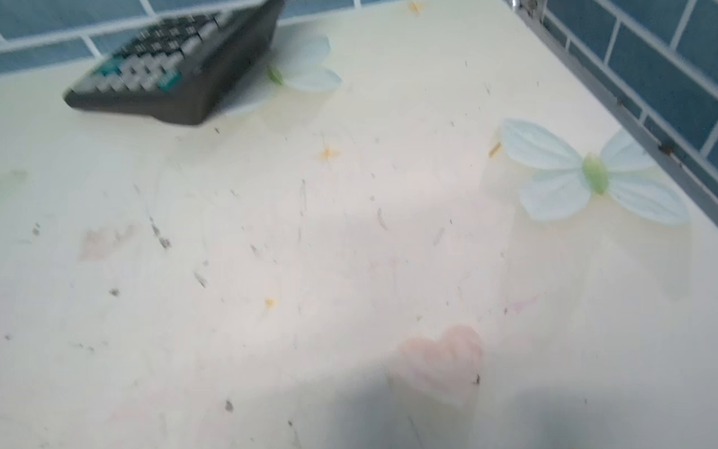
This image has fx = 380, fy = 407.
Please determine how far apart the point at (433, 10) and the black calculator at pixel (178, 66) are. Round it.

23 centimetres

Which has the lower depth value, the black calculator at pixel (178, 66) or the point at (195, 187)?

the point at (195, 187)

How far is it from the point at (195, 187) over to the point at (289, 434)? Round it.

16 centimetres

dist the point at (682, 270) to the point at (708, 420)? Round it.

7 centimetres

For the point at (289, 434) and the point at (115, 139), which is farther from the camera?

the point at (115, 139)

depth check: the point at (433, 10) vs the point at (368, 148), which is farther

the point at (433, 10)

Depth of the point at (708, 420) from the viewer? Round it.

12 centimetres

